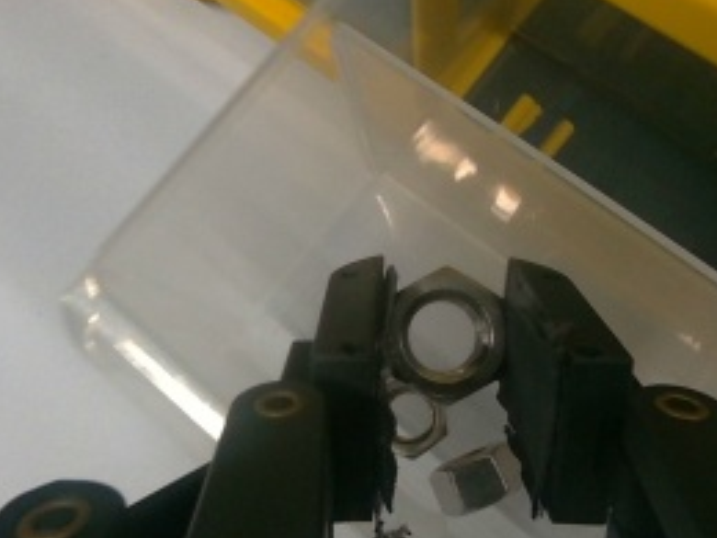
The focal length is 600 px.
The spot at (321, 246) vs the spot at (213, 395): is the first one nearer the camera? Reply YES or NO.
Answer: NO.
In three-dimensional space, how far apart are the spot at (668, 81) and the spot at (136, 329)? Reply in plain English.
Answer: It's about 0.172 m.
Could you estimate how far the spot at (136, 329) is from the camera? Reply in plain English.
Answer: The camera is 0.107 m from the spot at (136, 329).
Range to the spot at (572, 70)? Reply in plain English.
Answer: Estimated at 0.197 m.
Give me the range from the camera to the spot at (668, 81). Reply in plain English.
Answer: The spot at (668, 81) sits about 0.185 m away.
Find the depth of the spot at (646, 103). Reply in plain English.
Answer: 0.189 m from the camera.
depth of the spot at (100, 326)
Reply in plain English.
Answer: I'd say 0.108 m.
